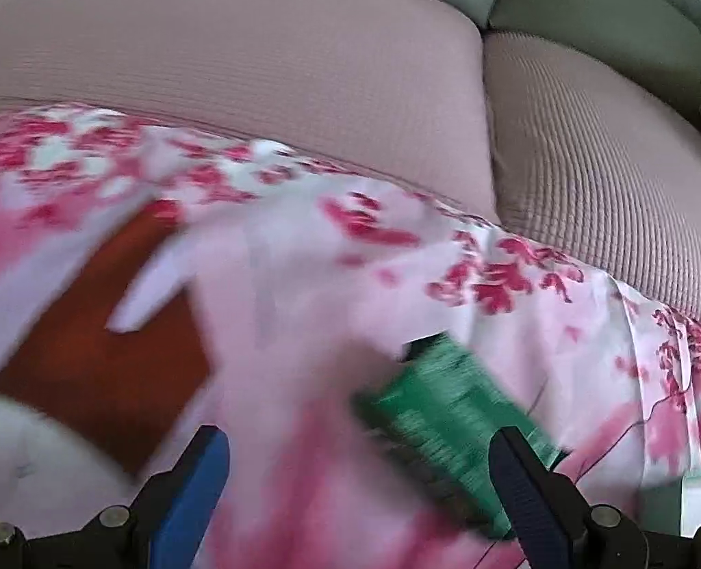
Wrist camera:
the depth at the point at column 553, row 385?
Depth: 17.2 centimeters.
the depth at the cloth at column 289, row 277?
Depth: 17.2 centimeters.
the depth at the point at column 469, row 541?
Depth: 13.0 centimeters.
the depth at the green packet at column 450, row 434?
Depth: 13.0 centimeters.
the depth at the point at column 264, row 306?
Depth: 16.2 centimeters.
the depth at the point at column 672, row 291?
Depth: 25.4 centimeters.
